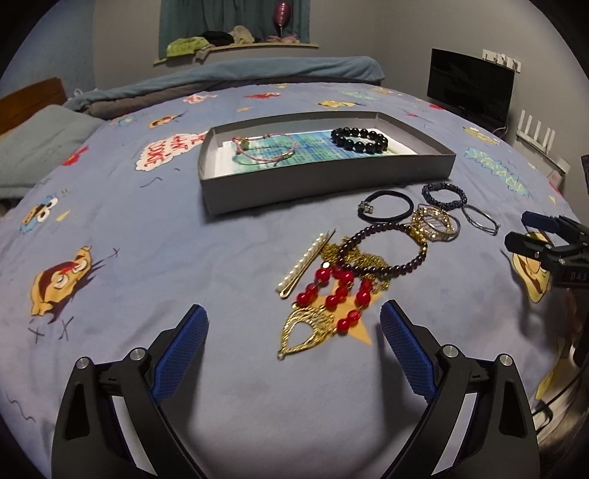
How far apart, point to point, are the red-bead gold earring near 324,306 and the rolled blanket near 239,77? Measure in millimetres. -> 1171 millimetres or so.
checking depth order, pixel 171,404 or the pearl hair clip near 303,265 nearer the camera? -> Pixel 171,404 sits closer.
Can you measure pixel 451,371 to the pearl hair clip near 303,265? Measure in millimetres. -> About 108 millimetres, straight-line.
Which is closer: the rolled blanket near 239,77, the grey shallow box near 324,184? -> The grey shallow box is nearer.
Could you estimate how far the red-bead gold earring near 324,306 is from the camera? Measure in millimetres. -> It's about 128 millimetres away.
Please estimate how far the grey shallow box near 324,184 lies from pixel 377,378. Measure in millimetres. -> ~159 millimetres
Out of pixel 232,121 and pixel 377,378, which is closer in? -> That would be pixel 377,378.
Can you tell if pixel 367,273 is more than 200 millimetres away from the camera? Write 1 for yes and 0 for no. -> 0
